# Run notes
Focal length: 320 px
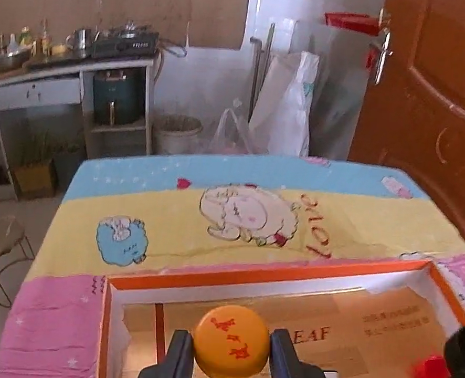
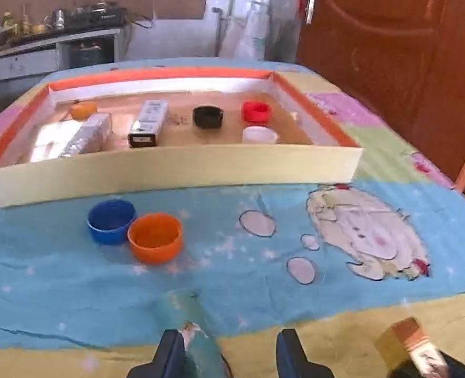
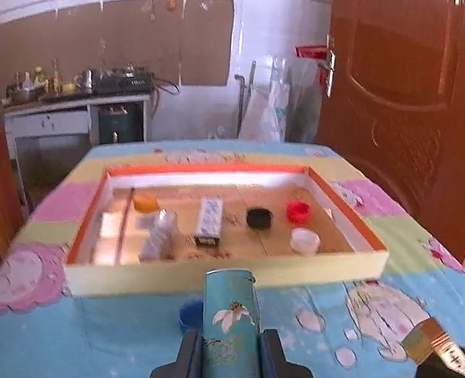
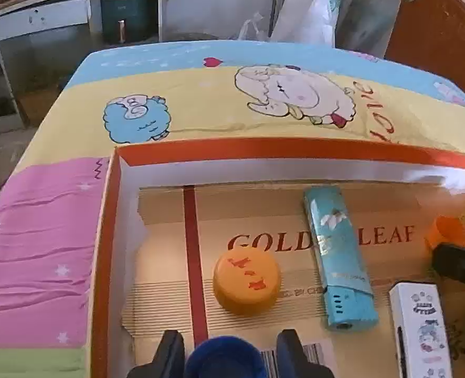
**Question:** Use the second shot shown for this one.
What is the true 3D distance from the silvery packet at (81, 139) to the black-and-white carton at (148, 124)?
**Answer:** 6.3cm.

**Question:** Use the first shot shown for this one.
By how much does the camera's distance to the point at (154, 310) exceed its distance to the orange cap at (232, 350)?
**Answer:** 12.7cm.

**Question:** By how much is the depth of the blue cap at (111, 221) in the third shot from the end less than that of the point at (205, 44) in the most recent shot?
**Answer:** 18.2cm.

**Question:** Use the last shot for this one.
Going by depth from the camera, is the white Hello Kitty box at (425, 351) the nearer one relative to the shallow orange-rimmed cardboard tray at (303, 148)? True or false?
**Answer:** True.

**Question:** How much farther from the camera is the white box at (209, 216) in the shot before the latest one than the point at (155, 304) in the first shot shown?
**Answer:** 11.3cm.

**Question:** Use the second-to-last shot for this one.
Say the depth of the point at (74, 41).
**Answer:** 188.7cm.

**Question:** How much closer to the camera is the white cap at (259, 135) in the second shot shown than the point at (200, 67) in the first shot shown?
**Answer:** 158.8cm.

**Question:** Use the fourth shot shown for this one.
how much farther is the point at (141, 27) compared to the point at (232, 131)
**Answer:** 115.2cm.

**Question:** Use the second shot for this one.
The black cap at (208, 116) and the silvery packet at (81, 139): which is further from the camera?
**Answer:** The black cap.

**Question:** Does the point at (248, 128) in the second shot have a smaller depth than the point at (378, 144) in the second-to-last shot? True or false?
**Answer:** True.

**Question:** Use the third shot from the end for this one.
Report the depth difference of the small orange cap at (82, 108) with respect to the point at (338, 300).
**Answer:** 15.7cm.

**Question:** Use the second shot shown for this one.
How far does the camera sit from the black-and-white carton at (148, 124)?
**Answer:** 27.9cm.

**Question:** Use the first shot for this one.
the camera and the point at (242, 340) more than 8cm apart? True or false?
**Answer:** True.

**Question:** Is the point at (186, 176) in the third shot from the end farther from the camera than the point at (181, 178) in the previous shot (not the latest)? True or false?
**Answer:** False.

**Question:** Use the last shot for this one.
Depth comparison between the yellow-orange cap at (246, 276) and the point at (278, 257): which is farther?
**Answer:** The point at (278, 257).

